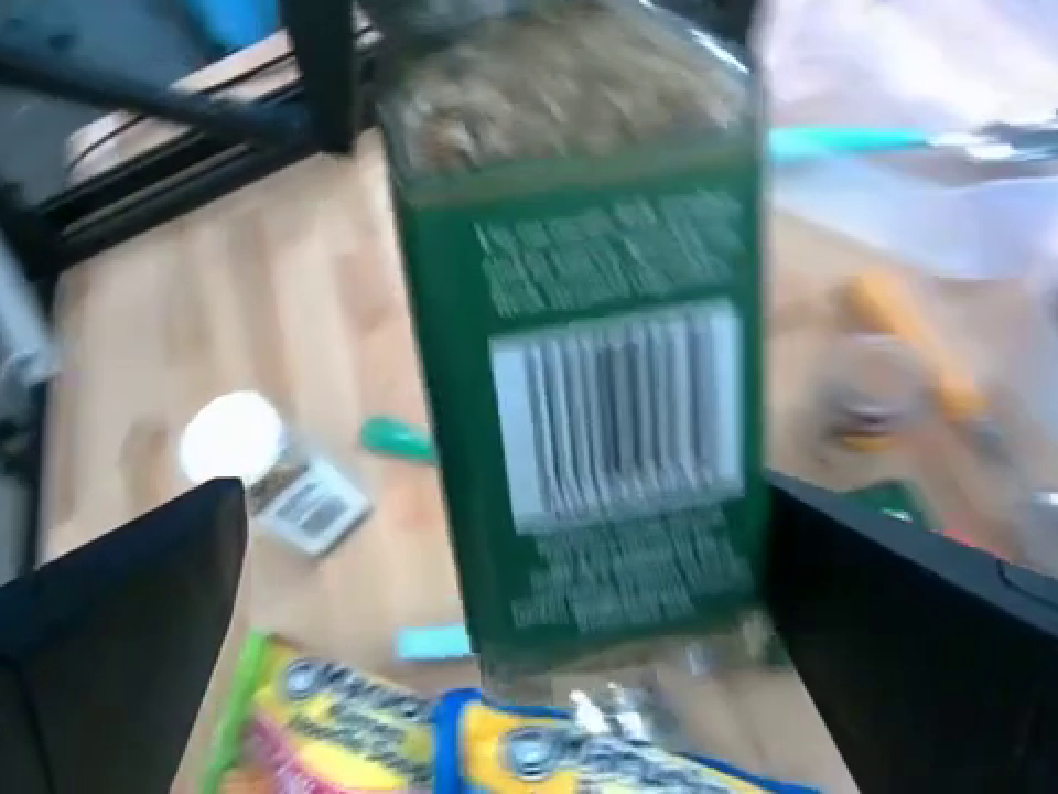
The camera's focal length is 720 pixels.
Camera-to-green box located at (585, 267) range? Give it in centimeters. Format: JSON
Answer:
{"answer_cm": 7.9}
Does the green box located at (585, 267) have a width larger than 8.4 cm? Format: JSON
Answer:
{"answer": false}
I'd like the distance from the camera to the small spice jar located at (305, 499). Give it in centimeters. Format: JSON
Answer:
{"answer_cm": 34.8}
